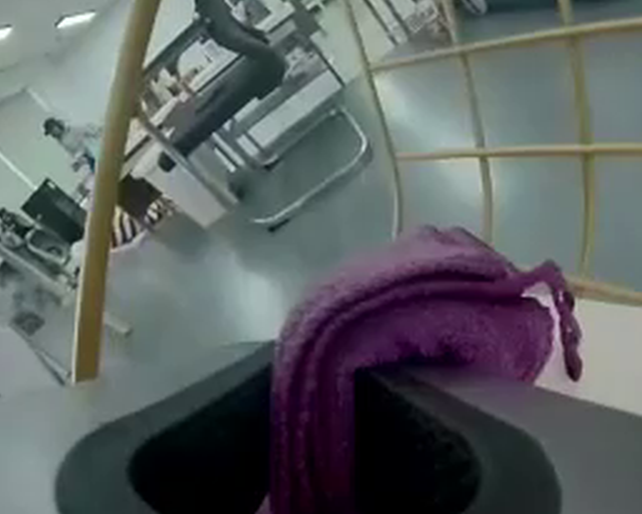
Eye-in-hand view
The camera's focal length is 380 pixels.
1. How far are the cloth at pixel [395, 328] and the spot at [233, 145] from each other?
Approx. 78.2 inches
2. the spot at [131, 240] further from lens than the cloth at pixel [395, 328]
Yep
3. Work out how far the spot at [286, 445] is from the camera's viewpoint.
Approx. 3.8 inches
4. Checking: how far is the spot at [350, 373] from my camera right now?
Approx. 3.7 inches
5. Along the viewing direction, how far away is the spot at [233, 145]?
Approx. 75.7 inches
6. Can you tell how far the spot at [303, 275] is from the camera?
Approx. 39.2 inches
7. Say the depth of the spot at [410, 275].
Approx. 3.7 inches
8. Report the depth value at the spot at [193, 148].
Approx. 42.4 inches
